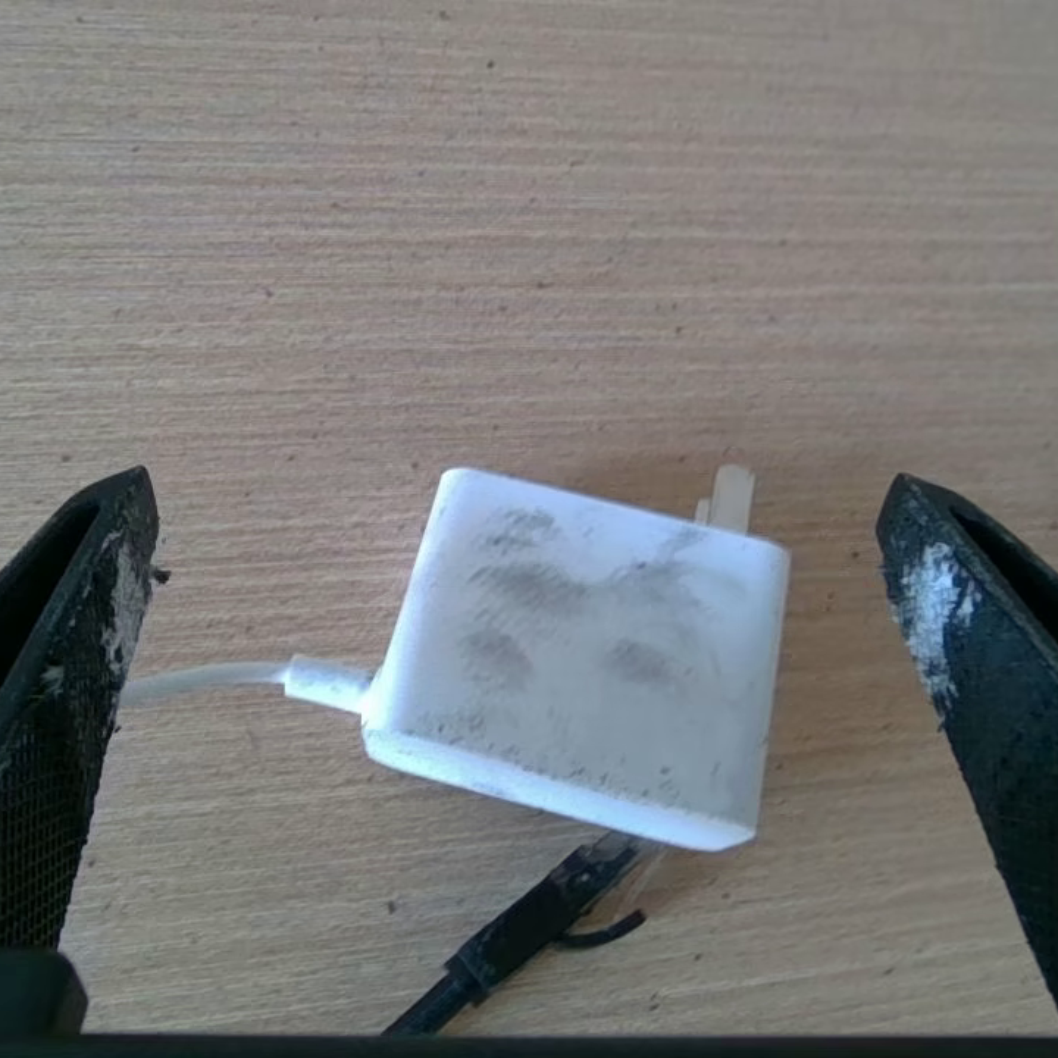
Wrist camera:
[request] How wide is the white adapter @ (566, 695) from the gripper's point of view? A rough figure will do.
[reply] Approx. 58 millimeters
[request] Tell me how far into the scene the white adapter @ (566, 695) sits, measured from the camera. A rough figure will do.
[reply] Approx. 142 millimeters
